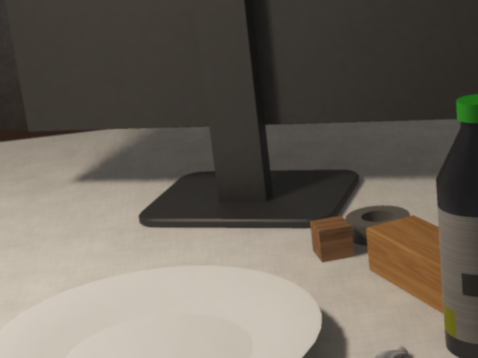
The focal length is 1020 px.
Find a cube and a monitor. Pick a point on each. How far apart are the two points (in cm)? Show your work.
Cube: pixel (331, 239), depth ≈ 94.5 cm
Monitor: pixel (243, 85), depth ≈ 107.1 cm
Offset across the image ≈ 17.4 cm
Depth offset = 107.1 - 94.5 = 12.6 cm
Total distance = √(offset across the image² + depth offset²) = √(17.4² + 12.6²) = 21.5 cm
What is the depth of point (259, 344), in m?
0.79
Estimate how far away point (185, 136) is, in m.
1.46
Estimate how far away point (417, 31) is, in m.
1.02
